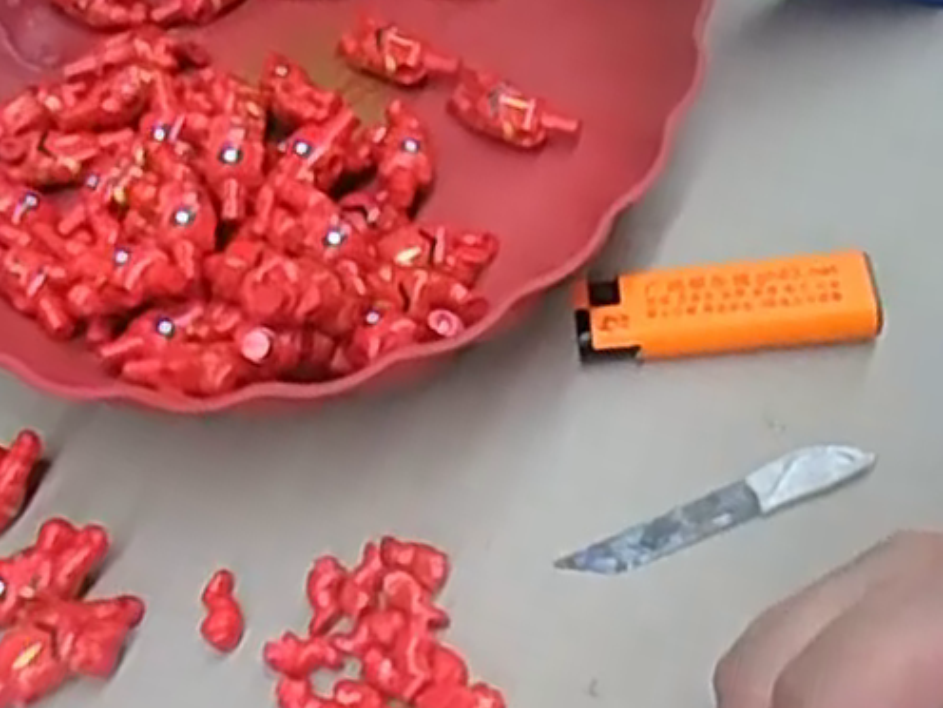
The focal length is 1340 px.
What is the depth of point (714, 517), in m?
0.333
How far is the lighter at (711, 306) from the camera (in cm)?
36.0
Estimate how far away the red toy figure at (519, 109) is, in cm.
40.4
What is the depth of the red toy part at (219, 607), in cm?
32.1
